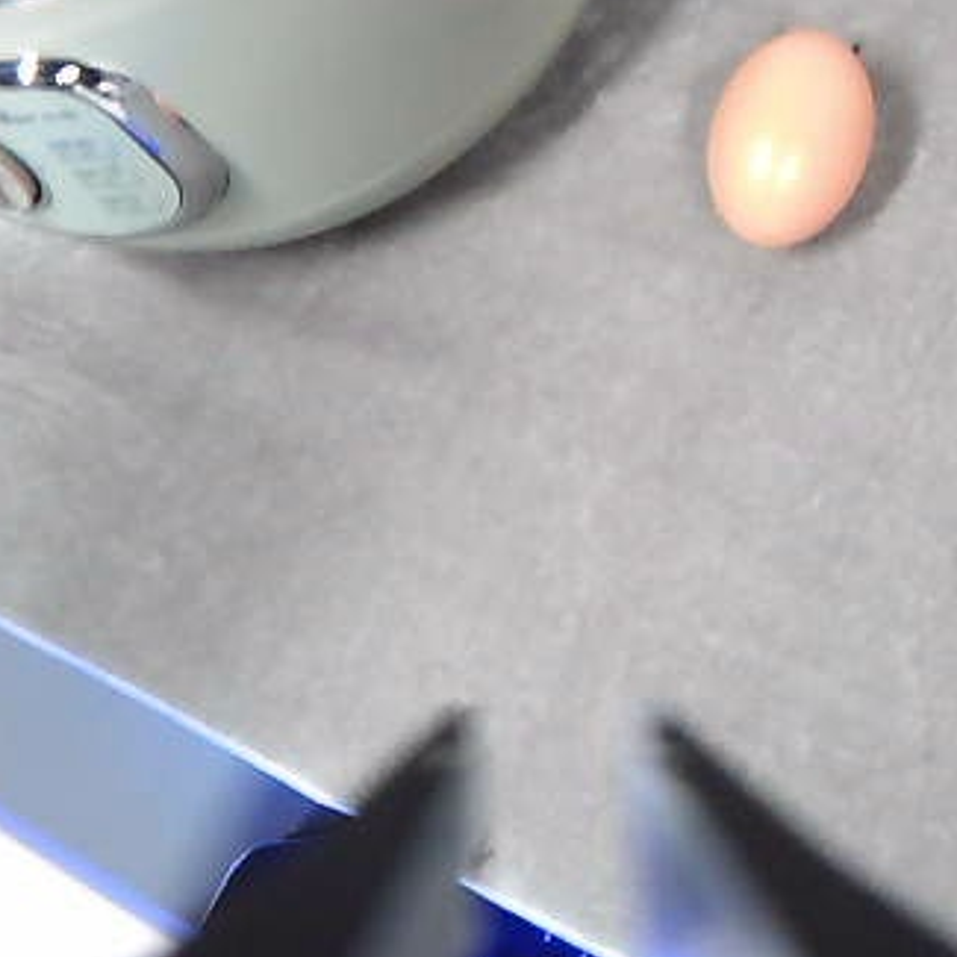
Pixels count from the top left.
What's the camera's distance to the egg?
A. 344 mm
B. 551 mm
A. 344 mm

What's the egg's width?
A. 156 mm
B. 43 mm
C. 298 mm
D. 82 mm
B. 43 mm

